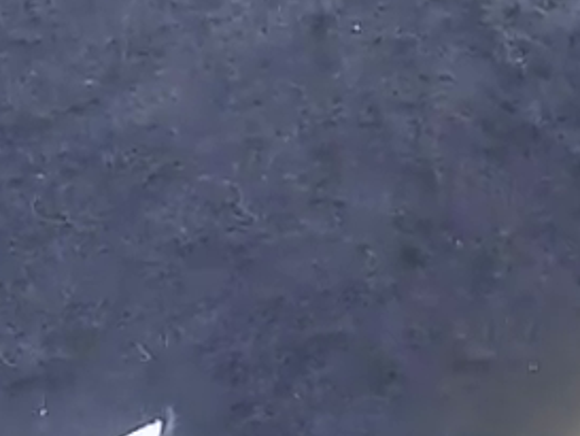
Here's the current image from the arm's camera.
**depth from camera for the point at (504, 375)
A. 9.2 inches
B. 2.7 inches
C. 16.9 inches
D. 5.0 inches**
A.

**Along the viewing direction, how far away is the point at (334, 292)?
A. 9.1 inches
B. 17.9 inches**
A.

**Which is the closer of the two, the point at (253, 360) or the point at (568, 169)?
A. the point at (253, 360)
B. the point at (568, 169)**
A.

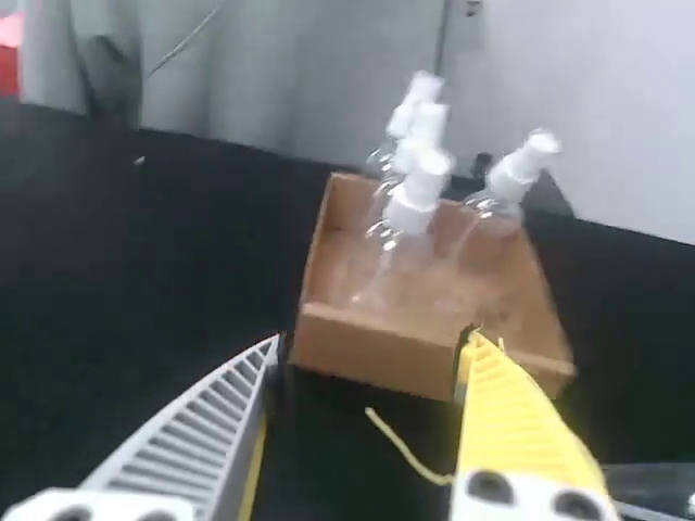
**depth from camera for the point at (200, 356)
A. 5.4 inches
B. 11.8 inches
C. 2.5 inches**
B.

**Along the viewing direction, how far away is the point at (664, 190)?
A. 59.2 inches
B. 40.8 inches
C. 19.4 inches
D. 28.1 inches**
B.

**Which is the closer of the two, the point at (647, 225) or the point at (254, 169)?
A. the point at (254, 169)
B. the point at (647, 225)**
A.

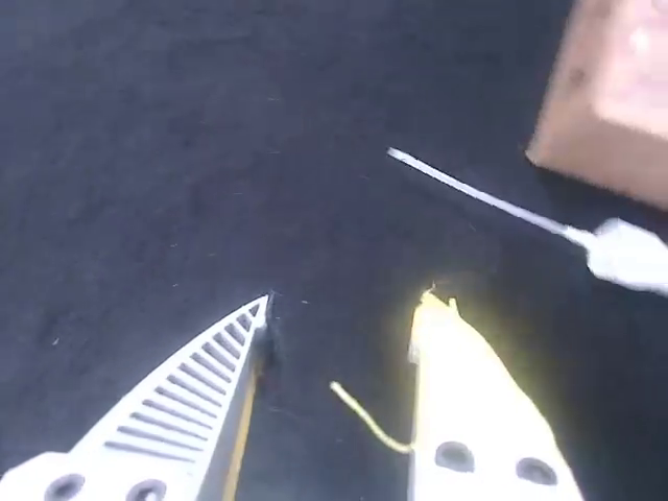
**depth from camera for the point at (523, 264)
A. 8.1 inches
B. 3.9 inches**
A.

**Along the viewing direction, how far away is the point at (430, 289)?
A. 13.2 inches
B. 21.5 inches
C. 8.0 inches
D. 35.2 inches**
C.

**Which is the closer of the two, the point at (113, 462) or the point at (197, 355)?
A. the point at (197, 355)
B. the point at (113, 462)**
B.

